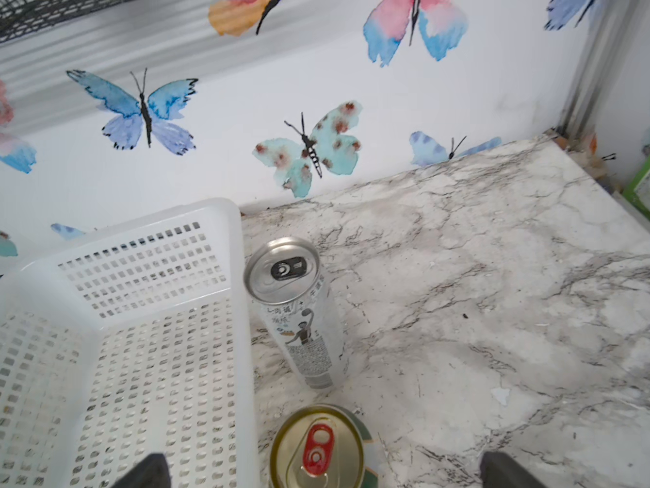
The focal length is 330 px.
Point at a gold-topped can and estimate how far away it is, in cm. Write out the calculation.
Pixel: (326, 450)
Edge pixels: (269, 470), (378, 472)
Apparent span = sqrt((378 - 269)^2 + (472 - 470)^2) = 109 px
Physical span ≈ 6.0 cm
Depth = focal length * physical span / apparent span = 330 * 6.0 / 109 = 18.2 cm
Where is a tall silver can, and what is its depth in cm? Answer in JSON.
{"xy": [287, 286], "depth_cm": 21.2}
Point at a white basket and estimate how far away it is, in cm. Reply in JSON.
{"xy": [103, 369], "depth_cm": 37.4}
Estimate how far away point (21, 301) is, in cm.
33.4
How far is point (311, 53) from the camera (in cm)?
37.5
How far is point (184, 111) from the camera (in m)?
0.404
